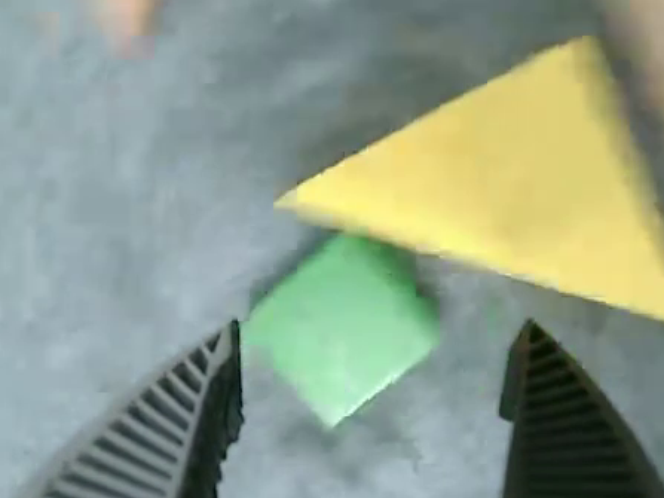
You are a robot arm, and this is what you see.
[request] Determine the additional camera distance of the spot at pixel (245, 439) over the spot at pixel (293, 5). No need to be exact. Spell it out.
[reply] Three centimetres.
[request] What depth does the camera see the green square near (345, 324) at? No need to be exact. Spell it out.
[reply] Fifteen centimetres.
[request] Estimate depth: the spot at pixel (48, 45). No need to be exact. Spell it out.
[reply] Sixteen centimetres.
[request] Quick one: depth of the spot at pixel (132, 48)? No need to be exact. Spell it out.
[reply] Fifteen centimetres.
